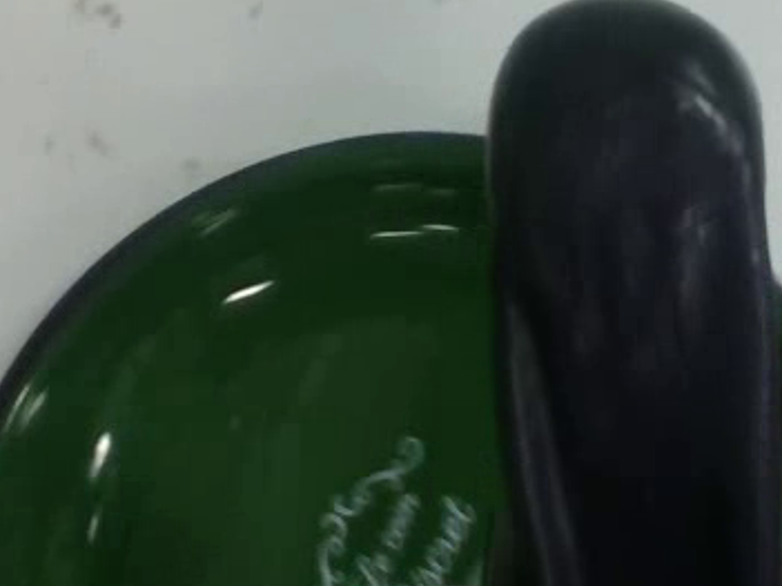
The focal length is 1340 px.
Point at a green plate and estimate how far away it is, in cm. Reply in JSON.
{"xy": [206, 538], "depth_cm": 33.5}
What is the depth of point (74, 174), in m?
0.365
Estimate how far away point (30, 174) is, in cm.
36.4
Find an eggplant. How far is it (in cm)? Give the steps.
Position in the image: (633, 357)
Opposite edges: (503, 396), (775, 386)
Size in pixels = sqrt((775 - 503)^2 + (396 - 386)^2) = 272 px
Actual size: about 3.0 cm
Depth = focal length * actual size / size in pixels = 1340 * 3.0 / 272 = 14.8 cm
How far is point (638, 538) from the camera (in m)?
0.144
